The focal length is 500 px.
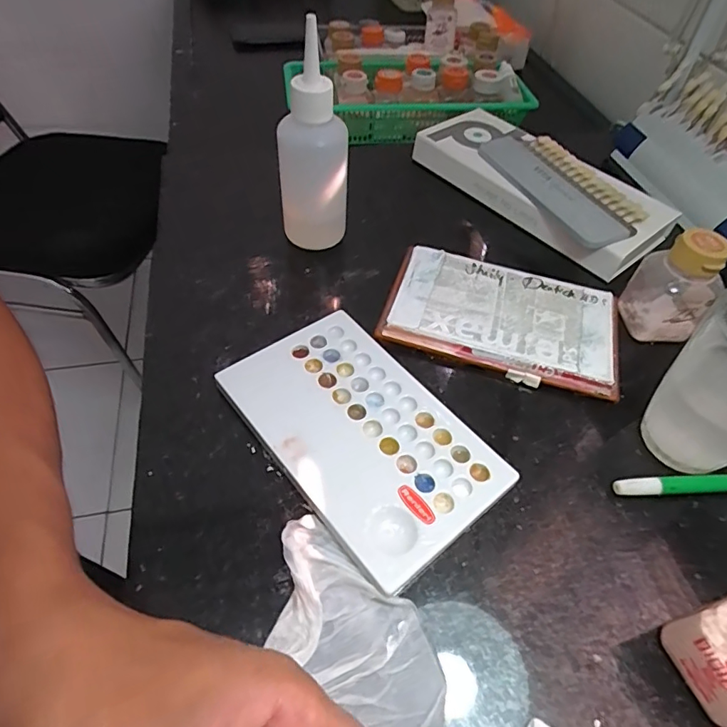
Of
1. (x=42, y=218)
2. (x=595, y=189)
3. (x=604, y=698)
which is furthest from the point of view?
(x=42, y=218)

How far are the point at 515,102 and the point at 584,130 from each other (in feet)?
1.288

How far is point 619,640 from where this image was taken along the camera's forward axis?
223 millimetres

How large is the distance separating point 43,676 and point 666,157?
0.554 meters

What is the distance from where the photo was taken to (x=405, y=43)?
0.695m

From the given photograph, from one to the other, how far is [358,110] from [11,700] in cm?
58.0

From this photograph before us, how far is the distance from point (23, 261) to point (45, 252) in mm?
55

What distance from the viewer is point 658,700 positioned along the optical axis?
0.210 metres

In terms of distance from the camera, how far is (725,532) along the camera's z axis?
0.259m

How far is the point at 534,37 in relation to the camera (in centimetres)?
78.8

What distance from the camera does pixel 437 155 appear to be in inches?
17.61

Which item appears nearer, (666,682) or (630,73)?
(666,682)

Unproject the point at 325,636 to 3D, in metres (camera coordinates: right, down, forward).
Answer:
(-0.017, 0.119, 0.217)

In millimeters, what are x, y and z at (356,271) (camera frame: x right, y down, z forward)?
(-6, -68, 365)

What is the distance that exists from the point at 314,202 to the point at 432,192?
13.9 centimetres

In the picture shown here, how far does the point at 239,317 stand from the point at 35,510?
17.5 cm

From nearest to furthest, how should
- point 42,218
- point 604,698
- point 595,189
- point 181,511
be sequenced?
1. point 604,698
2. point 181,511
3. point 595,189
4. point 42,218

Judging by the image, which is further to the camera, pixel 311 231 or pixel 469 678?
pixel 311 231

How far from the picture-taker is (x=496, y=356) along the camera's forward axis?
12.26 inches

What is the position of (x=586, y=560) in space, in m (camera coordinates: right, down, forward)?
(0.110, 0.097, 0.244)

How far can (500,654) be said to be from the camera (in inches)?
8.56

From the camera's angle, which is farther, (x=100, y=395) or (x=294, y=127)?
(x=100, y=395)

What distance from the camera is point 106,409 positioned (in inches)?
43.70
